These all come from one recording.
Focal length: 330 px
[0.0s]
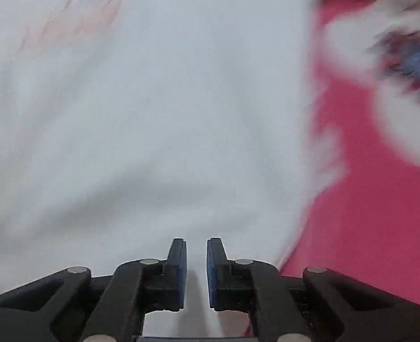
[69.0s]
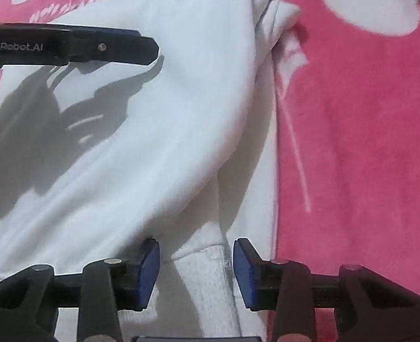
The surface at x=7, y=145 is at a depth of 242 millimetres.
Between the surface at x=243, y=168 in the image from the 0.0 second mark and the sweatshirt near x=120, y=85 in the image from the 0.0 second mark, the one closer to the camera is the surface at x=243, y=168 in the image from the 0.0 second mark.
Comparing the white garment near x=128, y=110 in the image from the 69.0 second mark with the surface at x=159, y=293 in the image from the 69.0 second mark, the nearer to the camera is the surface at x=159, y=293 in the image from the 69.0 second mark.
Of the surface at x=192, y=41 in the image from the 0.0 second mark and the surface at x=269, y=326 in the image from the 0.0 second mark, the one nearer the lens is the surface at x=269, y=326 in the image from the 0.0 second mark.
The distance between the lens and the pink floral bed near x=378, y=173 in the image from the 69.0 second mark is 176 millimetres.
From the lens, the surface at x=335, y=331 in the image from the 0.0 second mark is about 63 millimetres away.
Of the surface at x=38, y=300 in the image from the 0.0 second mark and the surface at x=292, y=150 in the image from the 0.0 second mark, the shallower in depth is the surface at x=38, y=300 in the image from the 0.0 second mark.
